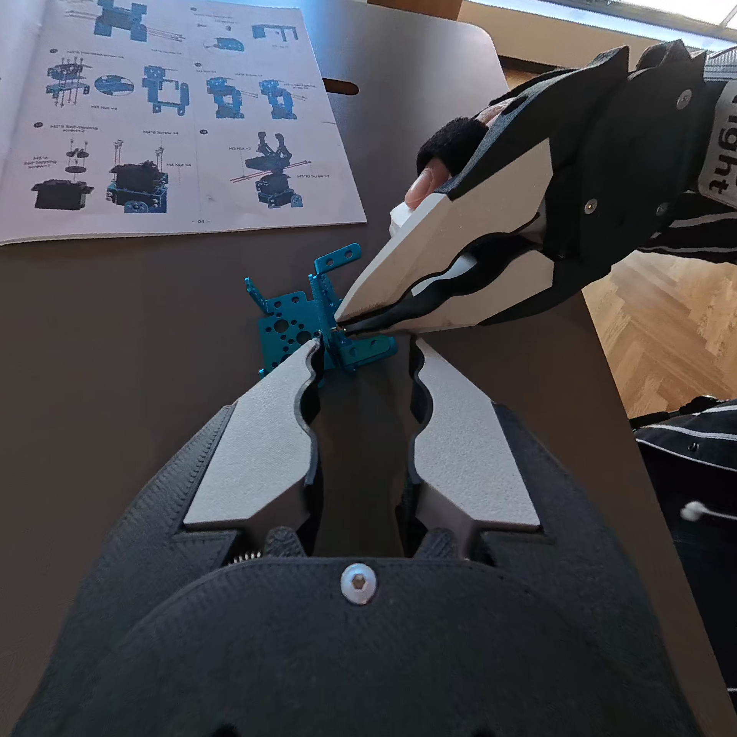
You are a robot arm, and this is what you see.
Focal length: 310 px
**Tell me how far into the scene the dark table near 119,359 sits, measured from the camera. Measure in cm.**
15.2 centimeters

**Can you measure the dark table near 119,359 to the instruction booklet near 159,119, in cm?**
18.5 centimeters

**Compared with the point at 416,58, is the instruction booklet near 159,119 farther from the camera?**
nope

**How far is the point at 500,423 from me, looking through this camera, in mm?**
86 millimeters

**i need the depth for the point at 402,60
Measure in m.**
0.303 meters

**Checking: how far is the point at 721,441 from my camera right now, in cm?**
21.2 centimeters

